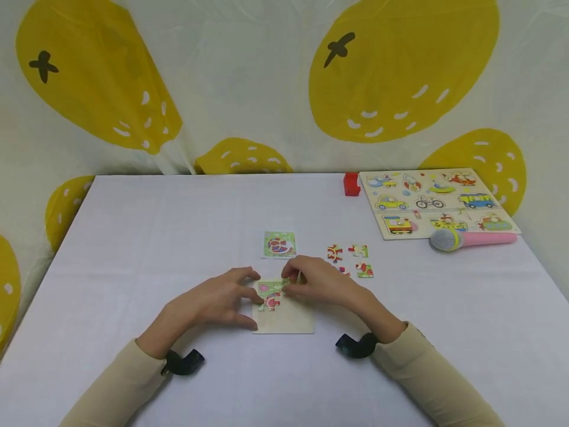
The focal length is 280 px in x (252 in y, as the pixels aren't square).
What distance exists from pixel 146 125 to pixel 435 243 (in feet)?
2.232

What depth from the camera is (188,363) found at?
1.380ft

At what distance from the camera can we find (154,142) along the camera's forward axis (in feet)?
2.074

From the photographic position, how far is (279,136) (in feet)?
2.097

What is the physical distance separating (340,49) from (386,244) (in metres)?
0.425

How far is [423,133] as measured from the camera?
26.31 inches

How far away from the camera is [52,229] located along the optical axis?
570 millimetres

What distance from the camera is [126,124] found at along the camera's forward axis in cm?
57.7

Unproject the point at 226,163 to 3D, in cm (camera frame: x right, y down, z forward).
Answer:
(-15.1, -14.3, 71.0)

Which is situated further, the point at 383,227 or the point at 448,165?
the point at 448,165

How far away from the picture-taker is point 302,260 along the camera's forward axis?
0.491 m

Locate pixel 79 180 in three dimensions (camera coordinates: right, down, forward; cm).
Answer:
(-51.4, -9.1, 65.3)

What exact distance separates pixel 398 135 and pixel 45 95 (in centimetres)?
75.5

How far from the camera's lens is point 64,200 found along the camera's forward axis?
60.9 cm

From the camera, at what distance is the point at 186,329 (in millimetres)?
405

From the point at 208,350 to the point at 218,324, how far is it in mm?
77

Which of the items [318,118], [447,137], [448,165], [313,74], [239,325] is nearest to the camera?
[239,325]

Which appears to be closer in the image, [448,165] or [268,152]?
[268,152]

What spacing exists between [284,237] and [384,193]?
28.0 cm

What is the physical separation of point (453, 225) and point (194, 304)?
0.572 meters

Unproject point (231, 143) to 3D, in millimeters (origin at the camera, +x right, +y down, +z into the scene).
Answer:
(-129, -186, 656)

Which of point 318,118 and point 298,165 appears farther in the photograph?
point 298,165

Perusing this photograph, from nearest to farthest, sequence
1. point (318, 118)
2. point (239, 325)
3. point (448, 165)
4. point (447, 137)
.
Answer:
1. point (239, 325)
2. point (318, 118)
3. point (447, 137)
4. point (448, 165)
